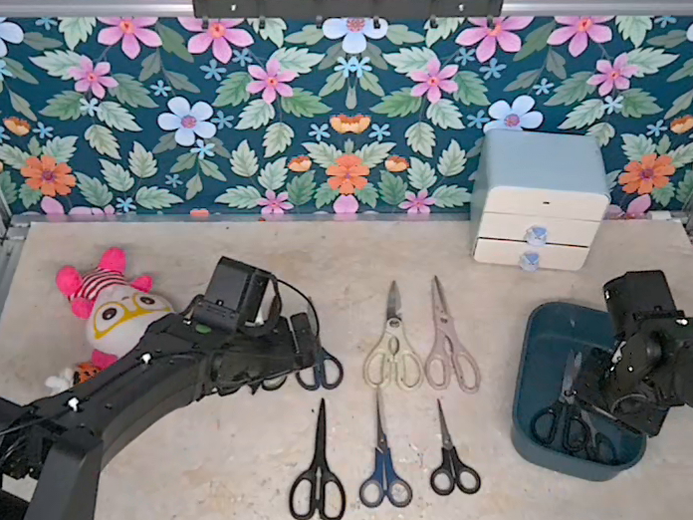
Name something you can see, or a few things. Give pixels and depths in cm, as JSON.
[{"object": "cream yellow scissors", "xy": [393, 358], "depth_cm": 104.6}, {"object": "small black scissors", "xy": [451, 473], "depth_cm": 93.7}, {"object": "pink scissors", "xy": [449, 362], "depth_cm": 105.2}, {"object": "small white drawer cabinet", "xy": [537, 197], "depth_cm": 106.0}]
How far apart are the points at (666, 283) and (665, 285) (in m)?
0.003
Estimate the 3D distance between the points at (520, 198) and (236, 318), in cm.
52.8
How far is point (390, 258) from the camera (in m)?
1.184
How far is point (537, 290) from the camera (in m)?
1.146
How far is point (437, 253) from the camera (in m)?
1.190
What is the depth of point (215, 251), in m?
1.188
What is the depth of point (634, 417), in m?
0.812
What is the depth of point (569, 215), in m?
1.092
